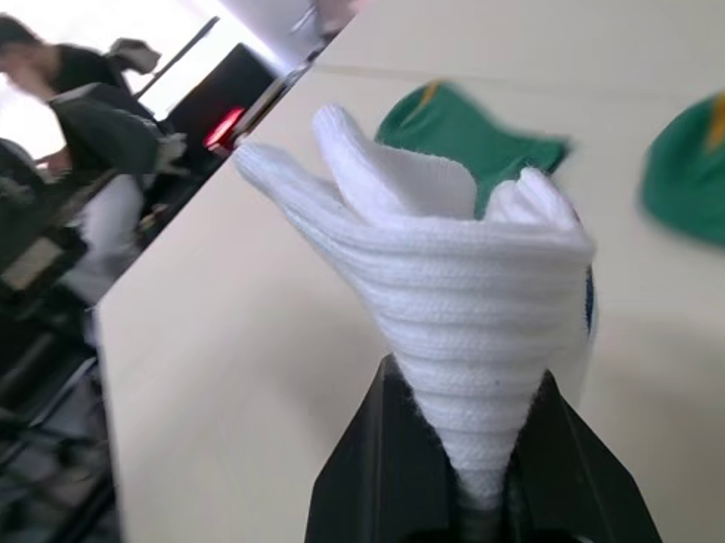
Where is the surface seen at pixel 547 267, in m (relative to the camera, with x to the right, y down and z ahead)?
(0.019, 0.000, 0.060)

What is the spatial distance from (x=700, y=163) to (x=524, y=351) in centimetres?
23.1

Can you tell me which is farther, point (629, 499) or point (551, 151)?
point (551, 151)

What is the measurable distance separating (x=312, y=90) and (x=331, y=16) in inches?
22.51

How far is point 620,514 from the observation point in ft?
0.182

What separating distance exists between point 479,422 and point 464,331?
1.0cm

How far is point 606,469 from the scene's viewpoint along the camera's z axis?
60 mm

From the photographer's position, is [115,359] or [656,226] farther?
[115,359]

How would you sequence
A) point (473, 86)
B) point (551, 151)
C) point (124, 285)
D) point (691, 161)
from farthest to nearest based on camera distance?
1. point (124, 285)
2. point (473, 86)
3. point (551, 151)
4. point (691, 161)

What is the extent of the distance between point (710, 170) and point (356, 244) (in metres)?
0.232

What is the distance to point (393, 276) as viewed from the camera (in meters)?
0.063

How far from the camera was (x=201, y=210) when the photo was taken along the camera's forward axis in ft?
2.213

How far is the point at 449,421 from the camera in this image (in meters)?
0.061

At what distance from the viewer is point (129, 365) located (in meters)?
0.514

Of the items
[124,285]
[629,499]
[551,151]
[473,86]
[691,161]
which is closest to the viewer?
[629,499]

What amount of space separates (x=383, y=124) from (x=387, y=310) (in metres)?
0.432

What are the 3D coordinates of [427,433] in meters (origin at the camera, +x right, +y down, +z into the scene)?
(0.007, 0.018, 0.063)

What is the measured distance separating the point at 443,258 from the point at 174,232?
67.1cm

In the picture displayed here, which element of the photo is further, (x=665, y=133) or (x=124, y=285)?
(x=124, y=285)

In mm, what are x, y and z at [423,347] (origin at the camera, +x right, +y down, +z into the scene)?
(7, 8, 62)

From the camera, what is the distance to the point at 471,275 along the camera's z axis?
0.059 m

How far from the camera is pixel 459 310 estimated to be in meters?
0.060

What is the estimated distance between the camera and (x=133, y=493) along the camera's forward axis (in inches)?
15.70
